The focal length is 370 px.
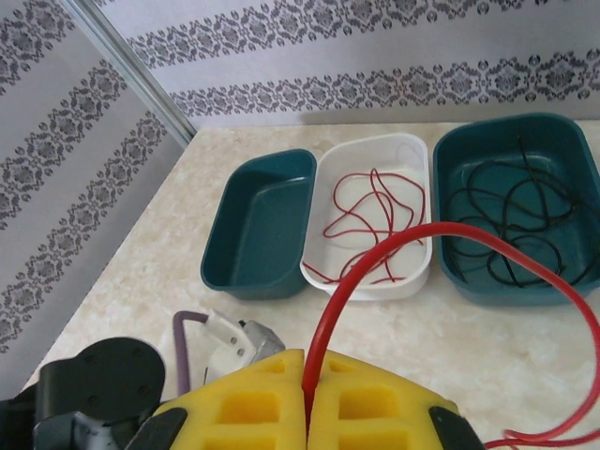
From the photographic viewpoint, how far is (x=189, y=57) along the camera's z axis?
70.6cm

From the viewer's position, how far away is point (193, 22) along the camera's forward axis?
63.0 cm

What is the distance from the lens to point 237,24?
0.599 meters

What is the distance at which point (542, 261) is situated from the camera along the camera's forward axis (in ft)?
1.371

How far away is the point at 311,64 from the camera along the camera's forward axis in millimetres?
610

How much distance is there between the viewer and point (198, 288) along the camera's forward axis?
0.608 metres

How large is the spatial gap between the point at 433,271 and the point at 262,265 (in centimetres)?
25.4

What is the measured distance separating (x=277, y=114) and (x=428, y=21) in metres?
0.348

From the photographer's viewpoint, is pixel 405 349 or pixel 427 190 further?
pixel 427 190

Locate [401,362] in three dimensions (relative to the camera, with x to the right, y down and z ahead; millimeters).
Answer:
(116, 153, 421)

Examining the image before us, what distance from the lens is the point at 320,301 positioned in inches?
19.94

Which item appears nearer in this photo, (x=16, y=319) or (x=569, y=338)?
(x=569, y=338)

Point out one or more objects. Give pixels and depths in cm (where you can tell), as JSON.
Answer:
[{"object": "white bin", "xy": [349, 159], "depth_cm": 57.9}, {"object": "red cable", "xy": [335, 307]}, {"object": "empty teal bin", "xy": [258, 225], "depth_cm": 62.8}]

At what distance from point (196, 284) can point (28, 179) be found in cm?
36.4

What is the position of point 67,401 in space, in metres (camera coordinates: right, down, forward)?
(-0.129, 0.096, 0.202)

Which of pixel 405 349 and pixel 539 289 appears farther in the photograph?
pixel 405 349

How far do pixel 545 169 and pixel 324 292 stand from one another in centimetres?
33.2

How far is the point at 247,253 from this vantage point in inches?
23.70
